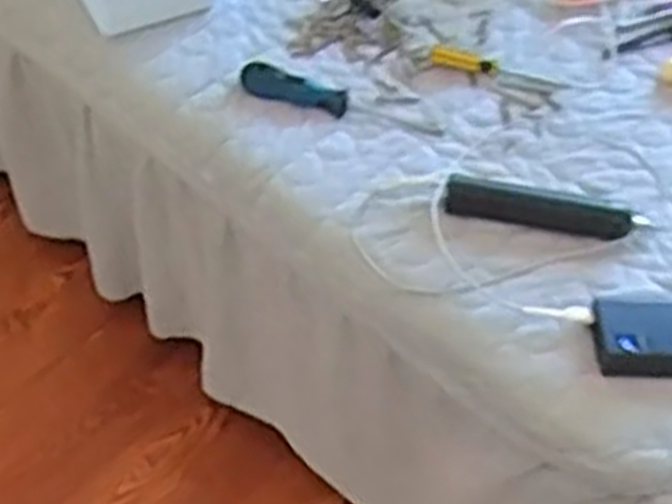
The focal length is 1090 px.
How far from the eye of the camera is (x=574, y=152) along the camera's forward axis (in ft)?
3.39

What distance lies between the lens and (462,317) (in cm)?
91.5

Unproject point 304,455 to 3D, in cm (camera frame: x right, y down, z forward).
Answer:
(-3.6, 23.2, 124.6)

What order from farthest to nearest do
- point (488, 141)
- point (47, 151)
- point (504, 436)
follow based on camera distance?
point (47, 151)
point (488, 141)
point (504, 436)

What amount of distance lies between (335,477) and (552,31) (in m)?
0.54

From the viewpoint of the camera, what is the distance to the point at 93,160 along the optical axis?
46.14 inches

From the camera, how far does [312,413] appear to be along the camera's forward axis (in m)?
1.20

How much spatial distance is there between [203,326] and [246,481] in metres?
0.19

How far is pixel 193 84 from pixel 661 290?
471mm

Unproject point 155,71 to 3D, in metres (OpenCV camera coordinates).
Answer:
(-0.177, -0.177, 1.058)

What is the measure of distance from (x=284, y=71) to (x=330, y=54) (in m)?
0.07

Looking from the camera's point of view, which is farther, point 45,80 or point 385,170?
point 45,80

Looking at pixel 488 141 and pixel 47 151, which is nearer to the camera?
pixel 488 141

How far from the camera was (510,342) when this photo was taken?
0.90 meters

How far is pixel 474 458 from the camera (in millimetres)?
953

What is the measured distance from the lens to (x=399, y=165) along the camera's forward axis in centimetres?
100.8

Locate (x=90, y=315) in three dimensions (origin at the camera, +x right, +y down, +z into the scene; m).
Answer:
(-0.311, 0.080, 1.369)

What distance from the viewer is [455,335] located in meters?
0.92

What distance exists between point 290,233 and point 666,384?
341 millimetres

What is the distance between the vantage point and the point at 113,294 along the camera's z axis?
134.1 cm

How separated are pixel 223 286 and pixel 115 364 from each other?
0.25 meters

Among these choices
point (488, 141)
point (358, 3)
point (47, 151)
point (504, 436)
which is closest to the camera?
point (504, 436)
